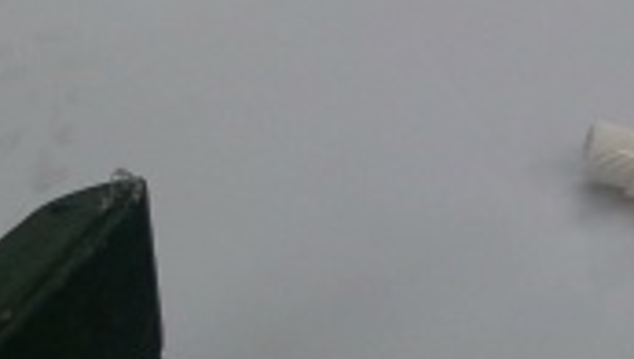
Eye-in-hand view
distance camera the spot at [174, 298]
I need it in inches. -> 8.9 in
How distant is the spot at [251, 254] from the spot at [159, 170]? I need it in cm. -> 5.3 cm
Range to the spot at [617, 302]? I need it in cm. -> 20.2 cm
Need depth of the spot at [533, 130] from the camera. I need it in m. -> 0.256 m
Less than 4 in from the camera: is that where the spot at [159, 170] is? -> no
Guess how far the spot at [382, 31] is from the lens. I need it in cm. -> 31.2 cm
